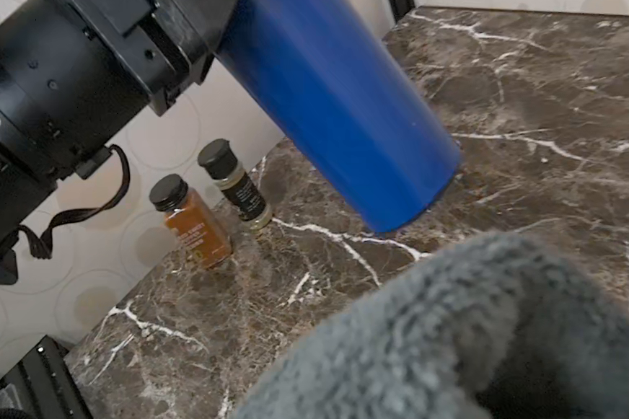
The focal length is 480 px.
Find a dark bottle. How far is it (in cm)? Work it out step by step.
Location: (219, 162)
Endpoints: (207, 144), (261, 228)
Apparent span = sqrt((261 - 207)^2 + (228 - 144)^2) = 100 px
Real span ≈ 11.2 cm
Distance = focal length * real span / apparent span = 480 * 11.2 / 100 = 53.8 cm
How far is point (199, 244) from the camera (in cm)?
56.7
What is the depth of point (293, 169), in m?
0.644
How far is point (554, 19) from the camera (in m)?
0.605
